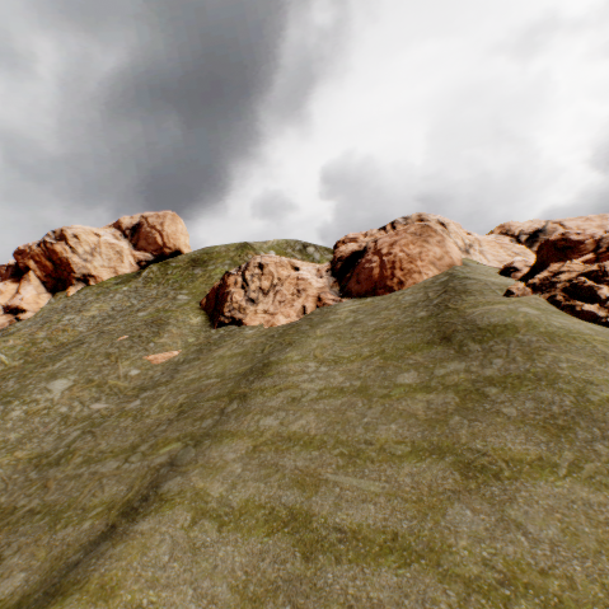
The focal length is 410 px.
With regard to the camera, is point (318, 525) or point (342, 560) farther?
point (318, 525)

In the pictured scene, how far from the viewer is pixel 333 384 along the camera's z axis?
16425 mm

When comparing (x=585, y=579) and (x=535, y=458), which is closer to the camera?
(x=585, y=579)

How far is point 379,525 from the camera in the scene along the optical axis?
9061 mm

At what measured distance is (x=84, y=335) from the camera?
3915 centimetres

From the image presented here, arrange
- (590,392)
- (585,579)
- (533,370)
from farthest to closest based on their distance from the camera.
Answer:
(533,370) > (590,392) > (585,579)

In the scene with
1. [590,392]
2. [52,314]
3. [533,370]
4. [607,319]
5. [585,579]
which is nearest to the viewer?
[585,579]

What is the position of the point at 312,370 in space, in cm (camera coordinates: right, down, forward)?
(29, 296, 1814)

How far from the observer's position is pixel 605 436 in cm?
1048

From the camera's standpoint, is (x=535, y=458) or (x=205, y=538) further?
(x=535, y=458)

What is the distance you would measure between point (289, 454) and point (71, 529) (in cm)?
690

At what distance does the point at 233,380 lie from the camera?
66.6 feet

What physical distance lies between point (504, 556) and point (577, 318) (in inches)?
508

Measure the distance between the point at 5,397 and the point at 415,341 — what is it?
1035 inches

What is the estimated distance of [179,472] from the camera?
12.7 meters

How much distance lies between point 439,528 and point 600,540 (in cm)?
289

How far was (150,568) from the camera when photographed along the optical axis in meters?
8.59

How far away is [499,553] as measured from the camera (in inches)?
316

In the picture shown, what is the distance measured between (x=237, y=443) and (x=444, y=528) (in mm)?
7002

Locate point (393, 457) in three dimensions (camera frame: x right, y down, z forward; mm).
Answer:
(2404, 4188, 11259)

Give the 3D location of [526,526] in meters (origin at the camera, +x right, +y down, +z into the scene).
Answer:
(4.52, 4.55, 8.53)

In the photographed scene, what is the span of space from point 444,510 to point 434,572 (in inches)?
66.2

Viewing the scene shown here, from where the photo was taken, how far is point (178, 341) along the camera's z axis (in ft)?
107
